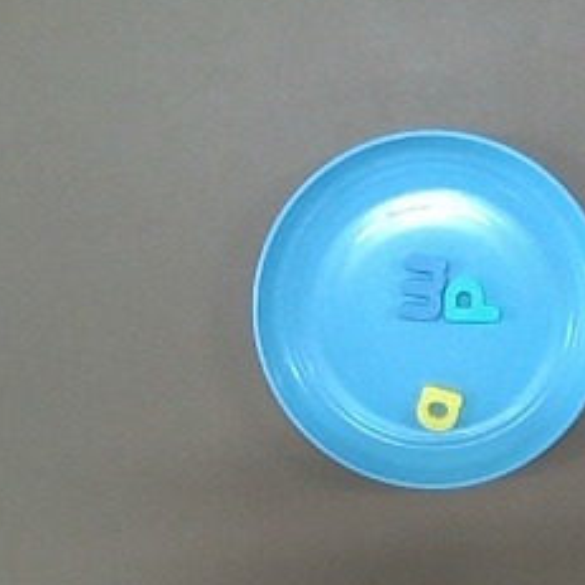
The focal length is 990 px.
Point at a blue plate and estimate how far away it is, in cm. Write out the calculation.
Pixel: (434, 282)
Endpoints: (307, 436), (559, 183)
Span in pixels = sqrt((559 - 307)^2 + (436 - 183)^2) = 357 px
Physical span ≈ 19.7 cm
Depth = focal length * physical span / span in pixels = 990 * 19.7 / 357 = 54.6 cm
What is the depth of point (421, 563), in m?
0.583
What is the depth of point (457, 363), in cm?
56.0
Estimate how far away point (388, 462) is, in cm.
55.6
